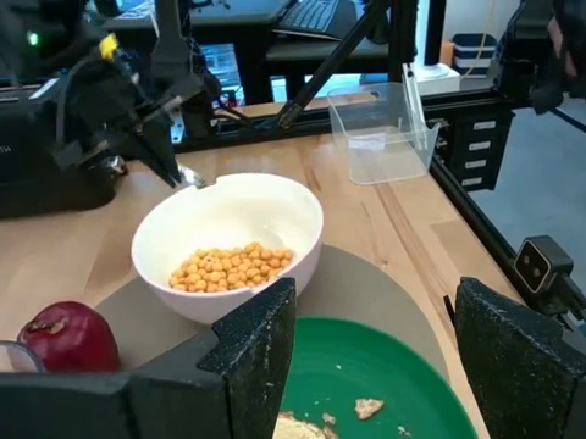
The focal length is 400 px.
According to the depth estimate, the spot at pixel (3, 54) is 38.2 cm from the camera.
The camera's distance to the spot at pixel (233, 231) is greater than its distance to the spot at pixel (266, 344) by 39.5 cm.
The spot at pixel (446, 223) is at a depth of 49.6 cm.
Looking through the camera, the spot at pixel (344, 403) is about 31.9 cm away.
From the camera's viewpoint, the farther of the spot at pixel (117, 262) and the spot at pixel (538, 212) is the spot at pixel (538, 212).
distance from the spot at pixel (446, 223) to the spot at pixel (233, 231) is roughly 26.8 cm
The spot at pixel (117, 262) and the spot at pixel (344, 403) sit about 33.4 cm from each other.
